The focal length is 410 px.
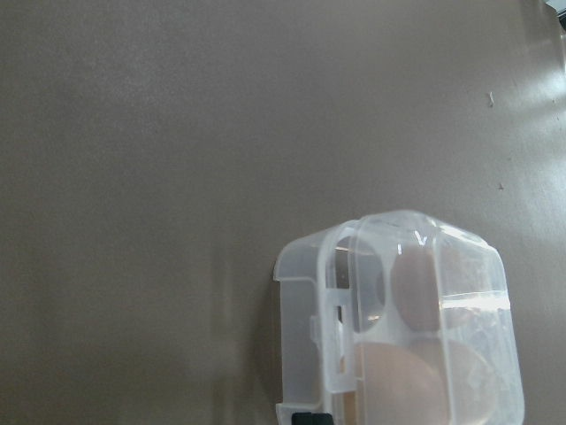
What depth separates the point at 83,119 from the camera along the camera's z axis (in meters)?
0.152

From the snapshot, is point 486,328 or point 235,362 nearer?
point 235,362

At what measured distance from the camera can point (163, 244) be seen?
6.36 inches

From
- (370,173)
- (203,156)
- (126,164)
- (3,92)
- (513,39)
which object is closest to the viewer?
(3,92)

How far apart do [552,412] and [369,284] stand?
325 millimetres

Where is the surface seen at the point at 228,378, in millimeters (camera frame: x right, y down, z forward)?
(-22, 67, 167)

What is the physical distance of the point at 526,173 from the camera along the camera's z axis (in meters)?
0.470

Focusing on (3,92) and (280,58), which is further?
(280,58)

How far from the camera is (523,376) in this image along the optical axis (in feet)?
1.154

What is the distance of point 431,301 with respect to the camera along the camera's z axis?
18.8 cm

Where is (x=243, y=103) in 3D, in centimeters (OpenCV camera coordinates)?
(-2.0, -5.6, 20.6)

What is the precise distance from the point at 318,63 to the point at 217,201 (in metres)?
0.124

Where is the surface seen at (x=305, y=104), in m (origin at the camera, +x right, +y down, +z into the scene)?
(0.013, -0.063, 0.237)

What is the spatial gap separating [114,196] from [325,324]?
95 mm

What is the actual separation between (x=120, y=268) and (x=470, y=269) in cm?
15.9

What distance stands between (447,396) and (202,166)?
0.139 metres

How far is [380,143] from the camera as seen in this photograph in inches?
11.05

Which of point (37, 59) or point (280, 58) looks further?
point (280, 58)

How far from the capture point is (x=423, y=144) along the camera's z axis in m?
0.321

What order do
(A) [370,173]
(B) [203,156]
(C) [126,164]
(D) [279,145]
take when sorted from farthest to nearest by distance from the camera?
(A) [370,173]
(D) [279,145]
(B) [203,156]
(C) [126,164]

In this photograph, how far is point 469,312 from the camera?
195 millimetres

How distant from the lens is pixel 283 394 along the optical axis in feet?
0.600

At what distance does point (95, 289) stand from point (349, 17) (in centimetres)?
24.8
